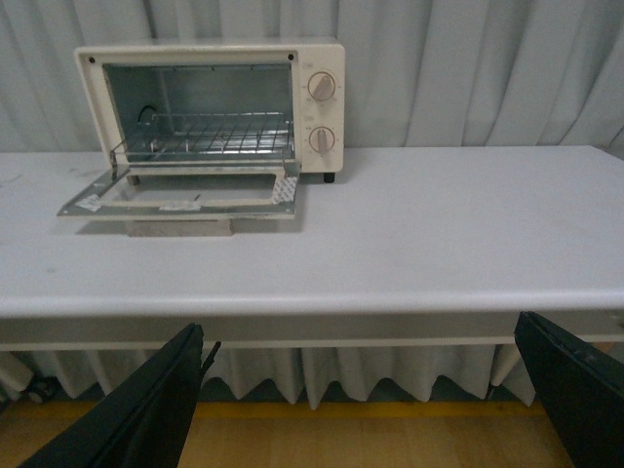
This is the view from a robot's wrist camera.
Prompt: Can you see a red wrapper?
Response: no

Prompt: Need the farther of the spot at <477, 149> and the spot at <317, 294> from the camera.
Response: the spot at <477, 149>

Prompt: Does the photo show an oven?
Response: yes

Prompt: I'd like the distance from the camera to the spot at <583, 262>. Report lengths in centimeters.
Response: 44.5 centimeters

